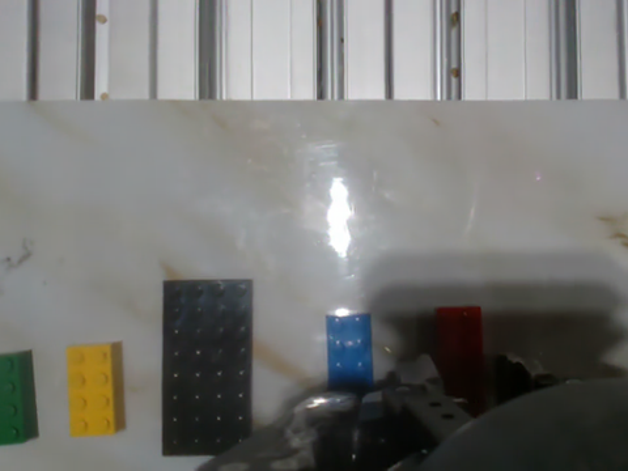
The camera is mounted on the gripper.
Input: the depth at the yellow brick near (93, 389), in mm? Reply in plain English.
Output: The yellow brick near (93, 389) has a depth from the camera of 212 mm.
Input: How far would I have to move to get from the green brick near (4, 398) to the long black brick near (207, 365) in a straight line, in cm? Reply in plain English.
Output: The green brick near (4, 398) and the long black brick near (207, 365) are 7.1 cm apart.
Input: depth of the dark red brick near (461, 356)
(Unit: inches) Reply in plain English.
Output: The dark red brick near (461, 356) sits 8.4 in from the camera.
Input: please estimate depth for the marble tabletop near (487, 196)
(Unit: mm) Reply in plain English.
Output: From the viewpoint of this photo, the marble tabletop near (487, 196) is 226 mm away.
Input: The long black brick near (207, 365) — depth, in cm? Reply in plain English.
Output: The range from the camera to the long black brick near (207, 365) is 21.8 cm.
